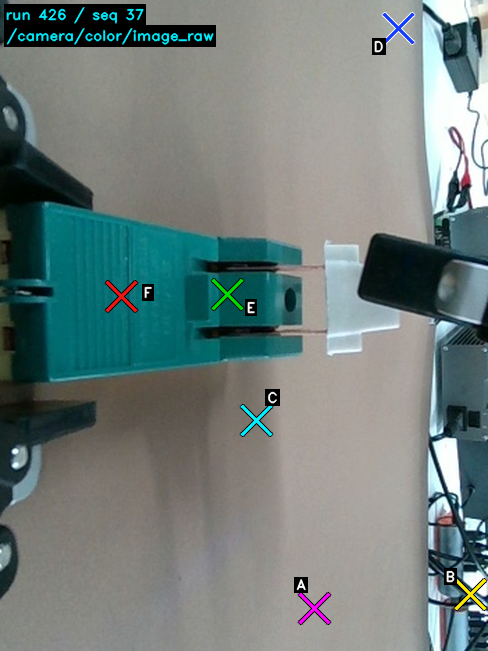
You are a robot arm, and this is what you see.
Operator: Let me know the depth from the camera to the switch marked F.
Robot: 143 millimeters.
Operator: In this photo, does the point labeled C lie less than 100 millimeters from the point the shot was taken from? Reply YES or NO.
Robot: NO.
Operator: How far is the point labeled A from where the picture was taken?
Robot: 316 millimeters.
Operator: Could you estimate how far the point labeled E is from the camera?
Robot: 176 millimeters.
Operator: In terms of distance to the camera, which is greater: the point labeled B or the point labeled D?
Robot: The point labeled B.
